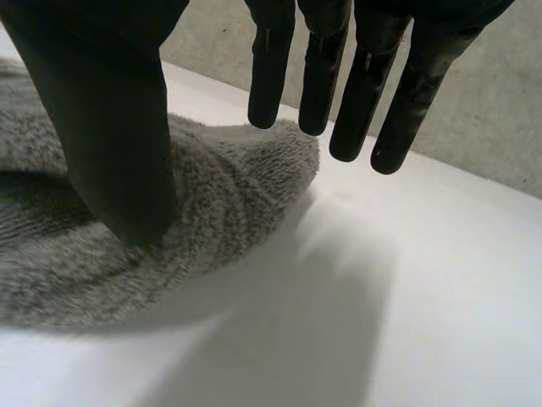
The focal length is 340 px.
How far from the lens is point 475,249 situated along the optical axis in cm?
37.5

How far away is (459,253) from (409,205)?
0.284ft

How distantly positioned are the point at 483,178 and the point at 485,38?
21.4 cm

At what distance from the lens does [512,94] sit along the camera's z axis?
49.9 cm

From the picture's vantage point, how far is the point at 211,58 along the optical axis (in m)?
0.72

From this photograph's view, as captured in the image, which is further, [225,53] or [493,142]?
[225,53]

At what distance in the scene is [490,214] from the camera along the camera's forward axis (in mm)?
448

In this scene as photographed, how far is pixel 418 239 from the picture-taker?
369mm

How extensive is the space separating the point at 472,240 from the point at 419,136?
0.800 ft

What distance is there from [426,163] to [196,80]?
46.6 centimetres

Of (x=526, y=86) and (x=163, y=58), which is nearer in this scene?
(x=526, y=86)

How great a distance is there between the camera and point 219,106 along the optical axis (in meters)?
0.58

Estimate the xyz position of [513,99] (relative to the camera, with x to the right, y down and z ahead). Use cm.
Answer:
(37.2, -15.3, 50.1)

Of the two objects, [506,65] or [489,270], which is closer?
[489,270]

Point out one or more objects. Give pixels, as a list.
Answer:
- towel (229, 195)

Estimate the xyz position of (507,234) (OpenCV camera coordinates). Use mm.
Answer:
(300, 42, 414)

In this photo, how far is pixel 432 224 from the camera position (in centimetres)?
40.0

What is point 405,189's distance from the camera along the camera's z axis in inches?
18.02
